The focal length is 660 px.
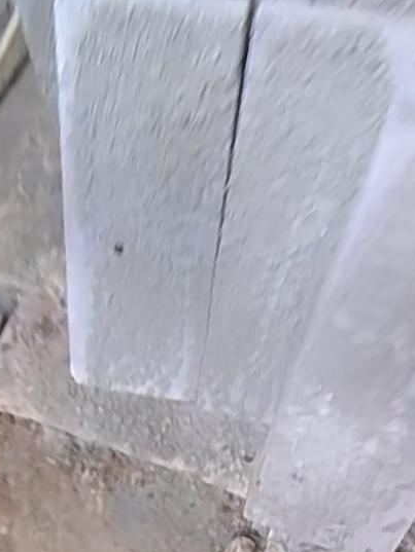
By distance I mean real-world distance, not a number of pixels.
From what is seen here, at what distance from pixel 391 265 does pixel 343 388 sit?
171 mm

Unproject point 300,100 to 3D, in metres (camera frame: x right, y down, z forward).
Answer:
(0.096, -0.182, 0.681)

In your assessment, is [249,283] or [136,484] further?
[136,484]

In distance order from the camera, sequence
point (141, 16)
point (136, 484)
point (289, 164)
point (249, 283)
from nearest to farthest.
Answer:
point (141, 16)
point (289, 164)
point (249, 283)
point (136, 484)

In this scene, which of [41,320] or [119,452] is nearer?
[119,452]

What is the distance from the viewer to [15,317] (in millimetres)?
1097

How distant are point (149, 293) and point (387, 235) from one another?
0.336m

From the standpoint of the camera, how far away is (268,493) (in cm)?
87.8

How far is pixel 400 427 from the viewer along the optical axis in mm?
784

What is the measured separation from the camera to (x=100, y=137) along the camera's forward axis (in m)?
0.741

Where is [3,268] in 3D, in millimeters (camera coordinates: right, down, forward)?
(-354, -12, 1128)

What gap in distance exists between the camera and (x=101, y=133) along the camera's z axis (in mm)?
738

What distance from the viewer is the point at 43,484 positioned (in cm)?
99.5

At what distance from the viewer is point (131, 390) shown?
3.281 ft

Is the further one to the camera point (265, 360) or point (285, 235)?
point (265, 360)

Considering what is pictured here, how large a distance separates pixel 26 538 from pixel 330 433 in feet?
1.568

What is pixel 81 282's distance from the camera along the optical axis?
879 mm

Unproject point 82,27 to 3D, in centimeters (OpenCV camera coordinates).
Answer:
(-13.0, -26.0, 67.0)

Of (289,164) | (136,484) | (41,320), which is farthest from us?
(41,320)

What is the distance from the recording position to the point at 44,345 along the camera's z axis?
1066 millimetres

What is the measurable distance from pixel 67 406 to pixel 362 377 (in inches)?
19.00

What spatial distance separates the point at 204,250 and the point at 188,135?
6.21 inches

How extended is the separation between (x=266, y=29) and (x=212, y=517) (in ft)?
2.237
